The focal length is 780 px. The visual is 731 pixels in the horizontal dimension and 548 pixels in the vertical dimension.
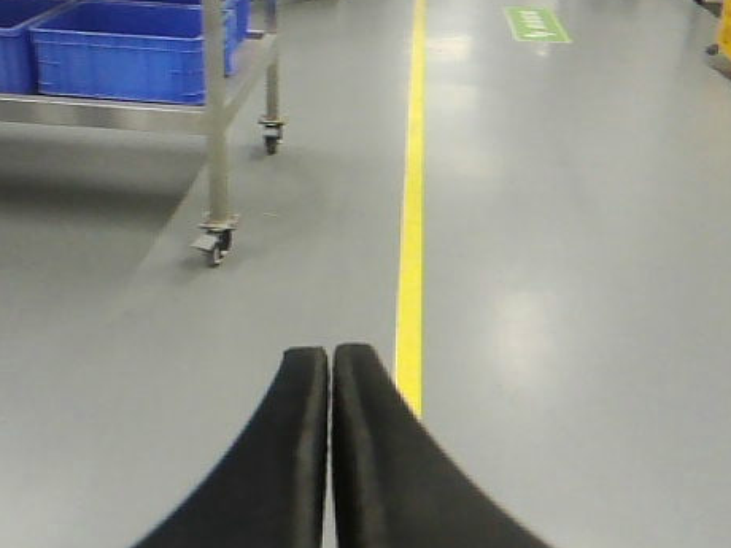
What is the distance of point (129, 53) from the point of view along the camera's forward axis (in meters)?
1.820

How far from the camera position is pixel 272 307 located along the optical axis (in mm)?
1830

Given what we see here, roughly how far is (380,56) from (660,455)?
2.641 m

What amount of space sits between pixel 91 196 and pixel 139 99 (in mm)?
526

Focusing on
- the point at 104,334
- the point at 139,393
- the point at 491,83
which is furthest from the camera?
the point at 491,83

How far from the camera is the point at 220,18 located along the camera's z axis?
1.696 m

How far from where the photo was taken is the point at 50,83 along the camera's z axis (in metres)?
1.881

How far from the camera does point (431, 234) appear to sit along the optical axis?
218.2cm

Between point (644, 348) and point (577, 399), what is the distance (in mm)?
259

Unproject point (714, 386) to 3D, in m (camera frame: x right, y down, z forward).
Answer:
(0.706, 0.226, 1.673)

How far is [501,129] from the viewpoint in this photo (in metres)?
2.914

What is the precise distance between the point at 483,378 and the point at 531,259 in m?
0.535

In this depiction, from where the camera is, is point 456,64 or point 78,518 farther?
point 456,64

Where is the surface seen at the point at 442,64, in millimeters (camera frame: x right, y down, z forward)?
(360, -978, 3616)

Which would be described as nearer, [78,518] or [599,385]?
[78,518]

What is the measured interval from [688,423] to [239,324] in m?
0.932

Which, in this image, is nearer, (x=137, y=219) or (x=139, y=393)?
(x=139, y=393)

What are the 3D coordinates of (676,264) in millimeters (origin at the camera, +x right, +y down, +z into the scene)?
(805, -28, 2103)

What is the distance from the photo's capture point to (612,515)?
136.8 cm

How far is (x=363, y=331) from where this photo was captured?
177.1 centimetres

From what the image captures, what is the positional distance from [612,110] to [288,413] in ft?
10.733

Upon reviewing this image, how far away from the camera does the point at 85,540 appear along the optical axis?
4.118ft

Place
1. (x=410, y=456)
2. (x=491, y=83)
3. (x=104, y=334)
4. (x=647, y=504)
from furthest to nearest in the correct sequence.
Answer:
(x=491, y=83), (x=104, y=334), (x=647, y=504), (x=410, y=456)
